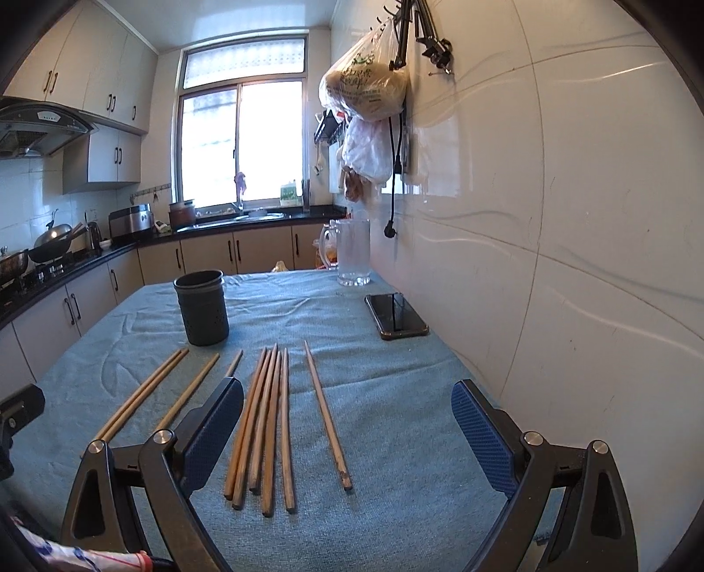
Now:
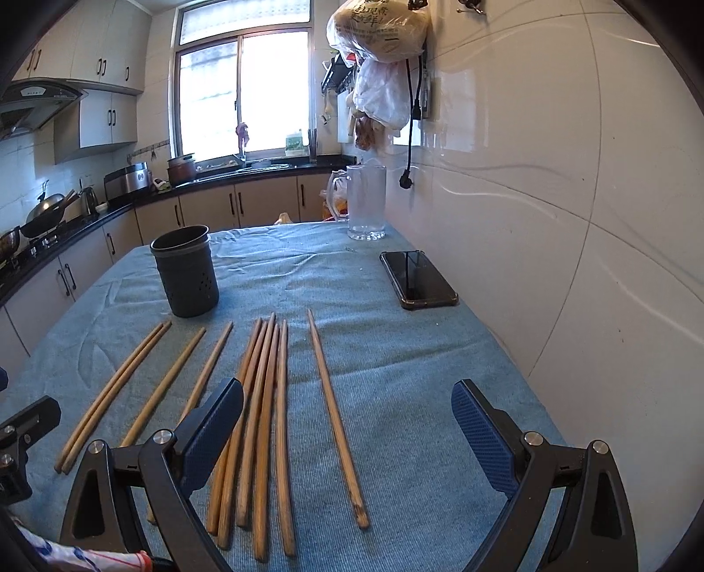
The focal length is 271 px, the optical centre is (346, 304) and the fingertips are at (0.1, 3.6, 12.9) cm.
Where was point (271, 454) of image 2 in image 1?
[277, 440]
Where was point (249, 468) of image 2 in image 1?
[260, 448]
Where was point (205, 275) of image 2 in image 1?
[219, 311]
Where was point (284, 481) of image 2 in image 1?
[287, 457]
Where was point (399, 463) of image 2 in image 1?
[375, 446]
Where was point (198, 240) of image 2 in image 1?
[214, 282]
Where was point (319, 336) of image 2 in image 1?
[314, 360]
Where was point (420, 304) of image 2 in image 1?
[396, 335]
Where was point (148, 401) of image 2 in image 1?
[173, 407]
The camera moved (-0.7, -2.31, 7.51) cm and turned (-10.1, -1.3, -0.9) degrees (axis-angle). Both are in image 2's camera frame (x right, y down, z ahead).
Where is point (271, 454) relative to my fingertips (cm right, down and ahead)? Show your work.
Match in image 1: (277, 440)
Lens distortion: large, but it has little effect on this depth
Without the rotation = (277, 440) rotated by (10.1, 1.3, 0.9) degrees = (286, 383)
Shift in y = 383 − 454 = -71 px
Pixels from centre = 383 − 304 = 79 px
Depth = (focal length × move down − pixels from centre × move ahead) / shift = (271 × (-2.31) − 79 × 7.51) / (-71) = (-626.01 − 593.29) / (-71) = -1219.3 / (-71) = 17.2 cm
Right of the camera ≈ -5.6 cm
Down from the camera ≈ 11.1 cm
Offset = (right, down, depth) − fingertips = (-5.6, 11.1, 17.2) − (0.1, 3.6, 12.9) = (-5.7, 7.5, 4.3) cm
Is that point where the fingertips would close? no
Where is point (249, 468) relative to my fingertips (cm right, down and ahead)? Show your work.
Match in image 1: (260, 448)
Lens distortion: too large to triangulate
Depth ≈ 15.0 cm
Right of the camera ≈ -6.6 cm
Down from the camera ≈ 11.1 cm
Offset = (right, down, depth) − fingertips = (-6.6, 11.1, 15.0) − (0.1, 3.6, 12.9) = (-6.7, 7.5, 2.1) cm
Is that point where the fingertips would close? no
